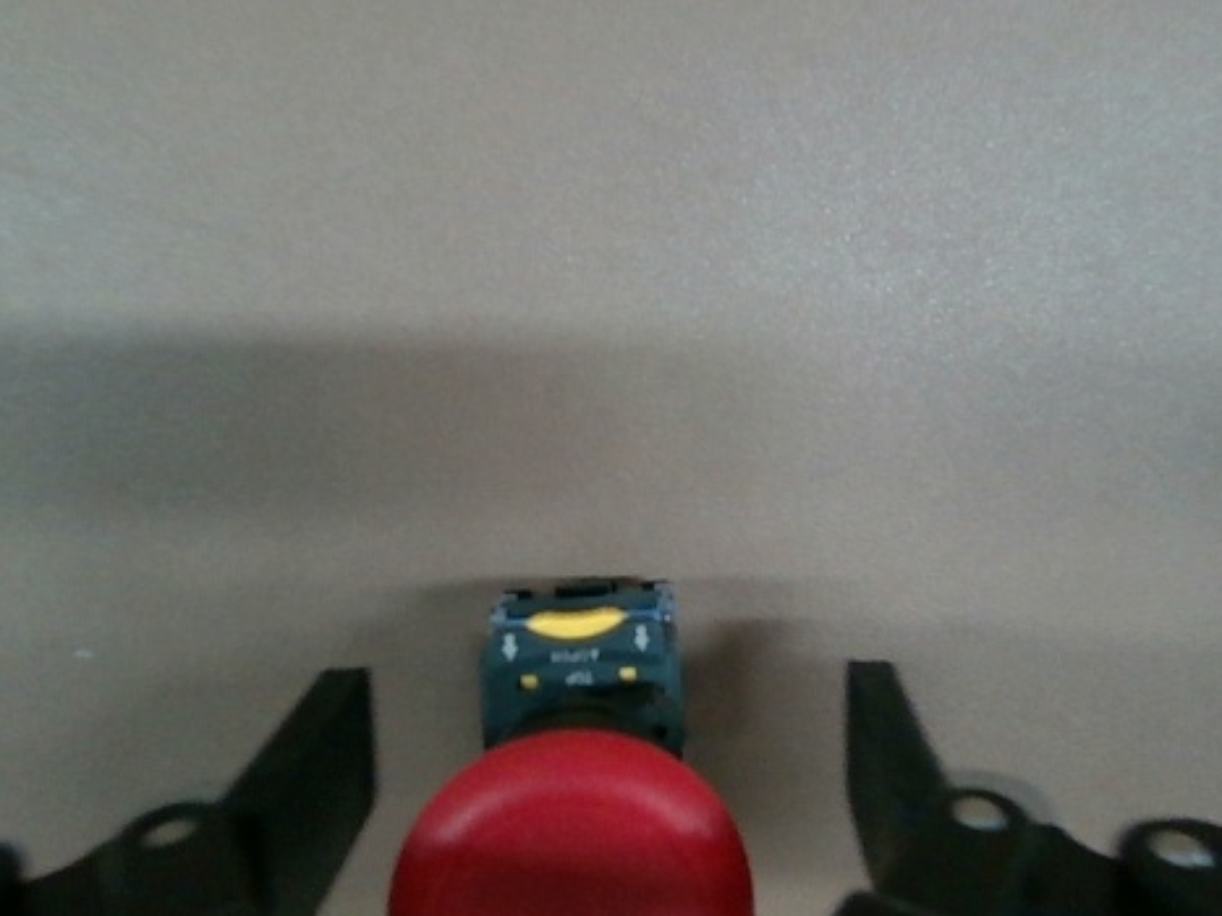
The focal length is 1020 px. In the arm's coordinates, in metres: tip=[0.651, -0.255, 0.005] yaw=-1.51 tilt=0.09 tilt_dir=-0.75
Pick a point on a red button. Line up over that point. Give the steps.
Red button: at (576, 862)
Going straight down, the gripper lands at: (611, 706)
Offset right in the image ≈ -0.004 m
Offset up in the image ≈ 0.007 m (measured in the arm's xy plane; from this camera angle, the point appears below the landing spot)
Image right, in the arm's axes = (cos(yaw), sin(yaw)) = (cos(-1.51), sin(-1.51)) = (0.061, -0.998)
Image up, in the arm's axes = (-sin(yaw), cos(yaw)) = (0.998, 0.061)
Move = offset right × image right + offset up × image up = -0.004 × (0.061, -0.998) + 0.007 × (0.998, 0.061) = (0.007, 0.004) m
New position = tip + move = (0.651, -0.255) + (0.007, 0.004) = (0.658, -0.251) m
Distance to move = √(0.007² + 0.004²) = 0.008 m
Lined up to begin with (within 0.02 m)? 0.008 < 0.02, so yes
